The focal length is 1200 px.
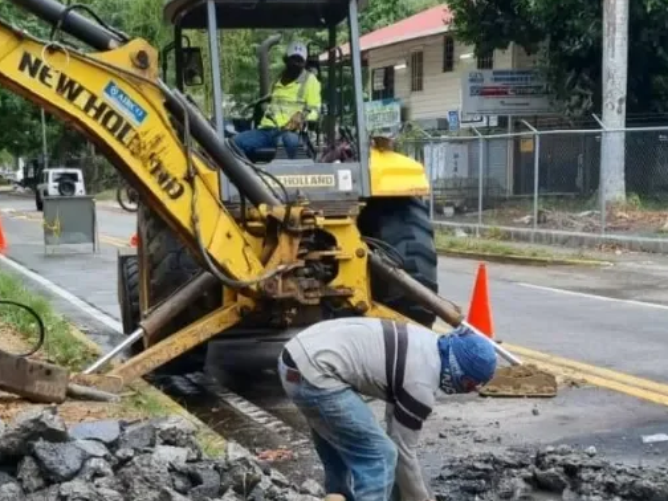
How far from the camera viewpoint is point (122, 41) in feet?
25.6

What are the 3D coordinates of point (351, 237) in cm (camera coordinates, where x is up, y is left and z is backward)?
(9, -13, -849)

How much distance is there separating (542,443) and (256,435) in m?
1.77

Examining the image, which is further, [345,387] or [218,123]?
[218,123]

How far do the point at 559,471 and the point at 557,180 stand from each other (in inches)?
741

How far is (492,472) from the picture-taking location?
6.48 m

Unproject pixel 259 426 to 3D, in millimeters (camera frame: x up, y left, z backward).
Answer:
(-1139, 486, -7779)

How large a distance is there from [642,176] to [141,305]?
14.9 meters

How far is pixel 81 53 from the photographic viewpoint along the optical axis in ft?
24.2

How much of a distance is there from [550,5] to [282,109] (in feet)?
53.8

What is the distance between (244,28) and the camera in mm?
9368

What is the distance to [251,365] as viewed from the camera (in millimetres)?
10033

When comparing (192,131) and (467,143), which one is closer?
(192,131)

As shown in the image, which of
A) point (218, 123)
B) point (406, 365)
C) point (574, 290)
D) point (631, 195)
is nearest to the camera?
point (406, 365)

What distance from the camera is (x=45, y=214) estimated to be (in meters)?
22.7

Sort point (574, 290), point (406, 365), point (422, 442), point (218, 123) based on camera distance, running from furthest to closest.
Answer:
point (574, 290) > point (218, 123) > point (422, 442) > point (406, 365)

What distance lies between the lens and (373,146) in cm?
965

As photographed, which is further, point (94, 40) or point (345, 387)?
point (94, 40)

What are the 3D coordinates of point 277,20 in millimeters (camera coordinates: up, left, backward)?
(1793, 439, -9324)

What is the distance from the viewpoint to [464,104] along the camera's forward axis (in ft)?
97.0

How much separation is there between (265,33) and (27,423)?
18.9 feet

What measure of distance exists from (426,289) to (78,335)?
11.9 feet

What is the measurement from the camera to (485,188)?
87.5 feet
